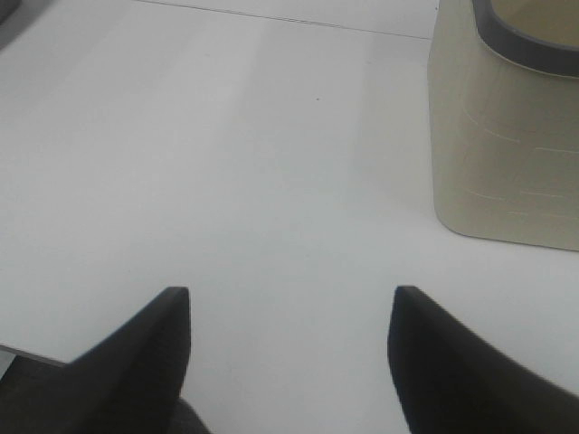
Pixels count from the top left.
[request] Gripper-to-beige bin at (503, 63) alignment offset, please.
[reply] 14.2 centimeters right, 5.0 centimeters up.
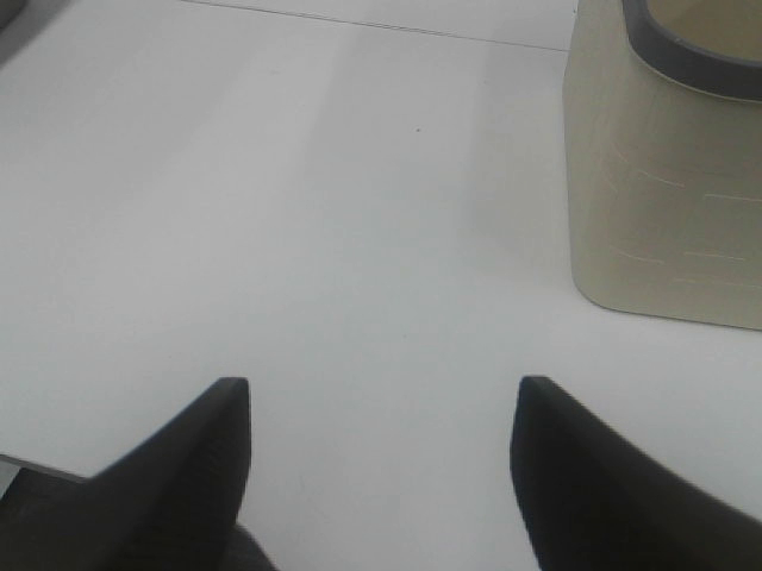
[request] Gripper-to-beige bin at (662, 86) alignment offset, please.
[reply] 14.3 centimeters right, 4.9 centimeters up.
